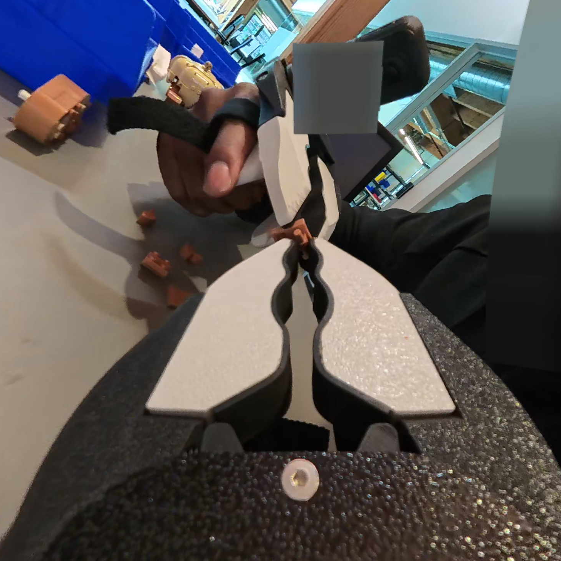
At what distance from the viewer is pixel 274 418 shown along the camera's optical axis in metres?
0.078

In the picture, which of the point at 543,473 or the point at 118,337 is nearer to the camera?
the point at 543,473

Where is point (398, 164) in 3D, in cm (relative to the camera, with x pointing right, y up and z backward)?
(162.7, 158.0, -404.7)

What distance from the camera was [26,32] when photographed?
20.6cm

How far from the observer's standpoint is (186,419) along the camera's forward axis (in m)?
0.064

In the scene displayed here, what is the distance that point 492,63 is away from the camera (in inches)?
105.65

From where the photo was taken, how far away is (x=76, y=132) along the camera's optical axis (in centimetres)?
24.0

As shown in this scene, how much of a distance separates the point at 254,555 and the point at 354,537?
0.014 metres

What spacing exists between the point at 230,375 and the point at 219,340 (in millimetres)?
12

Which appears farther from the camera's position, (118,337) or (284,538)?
(118,337)

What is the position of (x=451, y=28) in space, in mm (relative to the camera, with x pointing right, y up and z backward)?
(1684, 2467, -2808)

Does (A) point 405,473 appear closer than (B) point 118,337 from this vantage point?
Yes

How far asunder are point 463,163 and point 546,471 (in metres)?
2.860

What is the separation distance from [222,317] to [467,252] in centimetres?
32.4

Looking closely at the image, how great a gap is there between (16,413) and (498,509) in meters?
0.141

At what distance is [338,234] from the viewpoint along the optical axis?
42.1cm

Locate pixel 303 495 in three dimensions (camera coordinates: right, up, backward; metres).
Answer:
(0.004, -0.034, -0.050)

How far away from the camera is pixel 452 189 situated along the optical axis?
2.490 meters

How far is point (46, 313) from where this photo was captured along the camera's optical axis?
144 mm

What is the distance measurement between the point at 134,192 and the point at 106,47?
0.096m

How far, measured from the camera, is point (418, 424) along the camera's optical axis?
0.060 m
